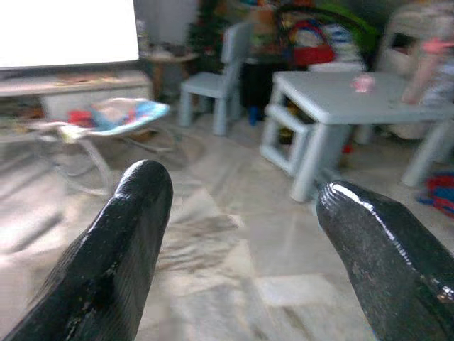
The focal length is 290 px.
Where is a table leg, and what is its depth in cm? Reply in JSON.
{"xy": [319, 142], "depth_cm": 117.7}
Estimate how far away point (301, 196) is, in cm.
131.7
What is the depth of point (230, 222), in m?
1.209
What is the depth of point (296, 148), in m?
1.344
